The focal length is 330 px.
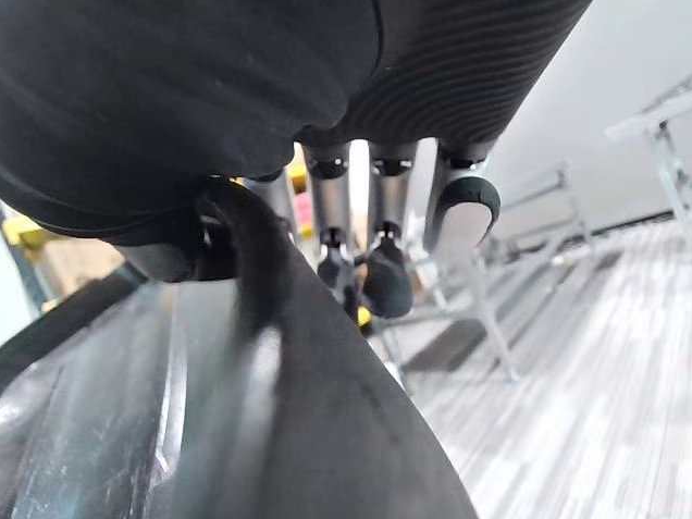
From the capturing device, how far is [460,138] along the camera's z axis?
0.093 meters

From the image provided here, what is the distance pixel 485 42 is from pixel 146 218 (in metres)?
0.075

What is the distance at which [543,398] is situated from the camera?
3.352 ft

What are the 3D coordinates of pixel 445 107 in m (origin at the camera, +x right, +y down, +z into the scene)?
(0.023, -0.035, 0.078)

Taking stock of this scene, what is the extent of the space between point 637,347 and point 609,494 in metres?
0.600

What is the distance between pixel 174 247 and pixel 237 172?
0.114ft

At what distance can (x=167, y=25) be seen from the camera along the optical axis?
0.038 m

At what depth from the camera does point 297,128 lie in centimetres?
6.4

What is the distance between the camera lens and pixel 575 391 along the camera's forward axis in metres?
0.998

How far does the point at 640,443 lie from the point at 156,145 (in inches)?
42.78

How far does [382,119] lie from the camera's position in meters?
0.083

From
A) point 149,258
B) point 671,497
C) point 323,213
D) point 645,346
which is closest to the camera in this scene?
point 149,258

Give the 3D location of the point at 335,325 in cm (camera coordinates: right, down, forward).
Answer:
(-0.2, 1.3, 6.4)

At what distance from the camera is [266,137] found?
6.2 centimetres

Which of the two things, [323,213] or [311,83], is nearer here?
[311,83]

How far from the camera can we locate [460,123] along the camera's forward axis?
0.085 m

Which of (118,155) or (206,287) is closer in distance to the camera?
(118,155)

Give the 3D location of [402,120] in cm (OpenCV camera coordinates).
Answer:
(1.4, -3.5, 8.4)

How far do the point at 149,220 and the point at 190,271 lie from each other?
0.026 m

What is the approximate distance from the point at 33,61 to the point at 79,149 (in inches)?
0.53

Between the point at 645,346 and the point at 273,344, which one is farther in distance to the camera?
the point at 645,346

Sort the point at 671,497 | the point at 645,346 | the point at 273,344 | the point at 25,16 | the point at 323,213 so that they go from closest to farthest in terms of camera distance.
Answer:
the point at 25,16 < the point at 273,344 < the point at 323,213 < the point at 671,497 < the point at 645,346

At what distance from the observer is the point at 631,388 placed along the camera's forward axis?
914 mm
